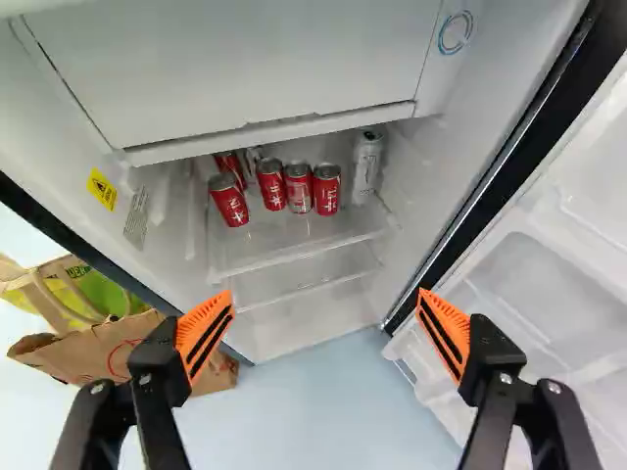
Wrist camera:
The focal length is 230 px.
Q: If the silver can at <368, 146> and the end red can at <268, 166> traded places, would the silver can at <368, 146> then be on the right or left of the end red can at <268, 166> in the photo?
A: Left.
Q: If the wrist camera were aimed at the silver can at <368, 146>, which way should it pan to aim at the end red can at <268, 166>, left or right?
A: Left.
